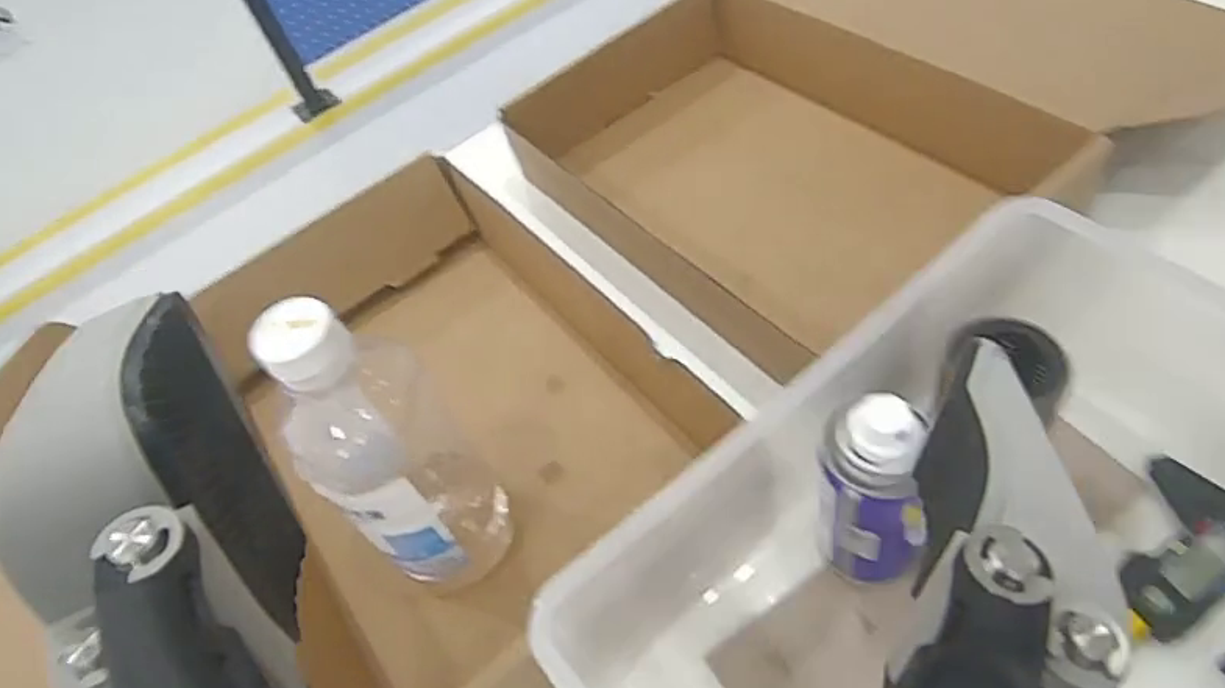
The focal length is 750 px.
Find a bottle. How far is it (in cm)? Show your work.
Position in the image: (370, 434)
Edge pixels: (309, 485), (438, 400)
Apparent size = sqrt((438 - 309)**2 + (485 - 400)**2) = 154 px
Physical size ~ 6.0 cm
Distance from the camera = focal length * physical size / apparent size = 750 * 6.0 / 154 = 29.2 cm
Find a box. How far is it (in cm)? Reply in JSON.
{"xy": [801, 131], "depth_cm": 54.4}
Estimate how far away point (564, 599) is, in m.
0.27
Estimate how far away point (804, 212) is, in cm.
49.3
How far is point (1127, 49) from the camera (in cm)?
50.0
